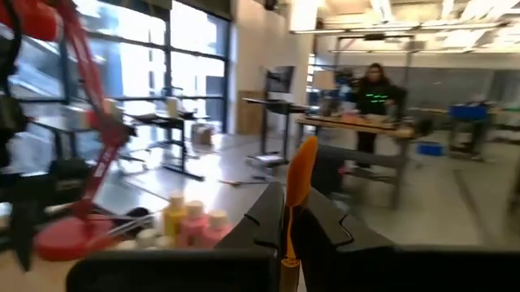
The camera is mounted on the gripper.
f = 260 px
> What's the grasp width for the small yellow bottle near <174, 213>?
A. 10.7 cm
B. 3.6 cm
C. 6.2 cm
B
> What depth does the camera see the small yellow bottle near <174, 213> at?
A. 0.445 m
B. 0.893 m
A
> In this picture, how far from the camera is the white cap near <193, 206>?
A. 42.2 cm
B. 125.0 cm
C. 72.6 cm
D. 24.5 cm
A
